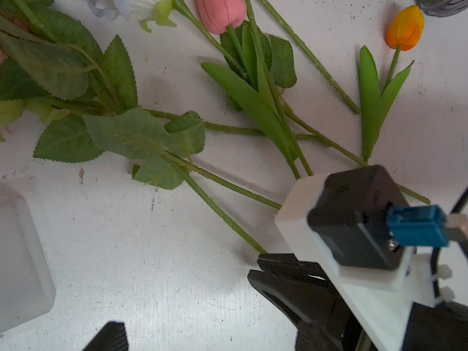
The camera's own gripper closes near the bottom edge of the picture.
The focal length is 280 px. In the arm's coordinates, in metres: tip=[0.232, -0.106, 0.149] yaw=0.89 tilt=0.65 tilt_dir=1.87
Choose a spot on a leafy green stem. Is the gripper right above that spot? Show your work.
Leafy green stem: at (172, 157)
Going straight down, the gripper lands at: (140, 257)
Offset right in the picture ≈ 0.018 m
Offset up in the picture ≈ 0.071 m
Picture right, in the arm's axes = (cos(yaw), sin(yaw)) = (cos(0.89), sin(0.89)) = (0.629, 0.777)
Picture up, in the arm's axes = (-sin(yaw), cos(yaw)) = (-0.777, 0.629)
Move = offset right × picture right + offset up × picture up = 0.018 × (0.629, 0.777) + 0.071 × (-0.777, 0.629) = (-0.044, 0.059) m
Goal = tip + move = (0.232, -0.106) + (-0.044, 0.059) = (0.188, -0.047) m
Length of the move = √((-0.044)² + 0.059²) = 0.074 m
Lined up (within 0.02 m)? 0.074 ≥ 0.02, so no
